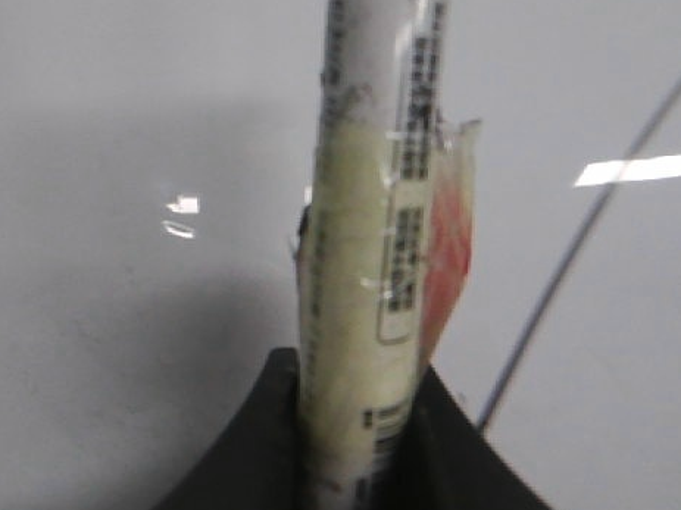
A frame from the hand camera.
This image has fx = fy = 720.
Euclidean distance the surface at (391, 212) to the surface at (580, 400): 126 millimetres
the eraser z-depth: Not in this picture
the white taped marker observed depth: 74 millimetres
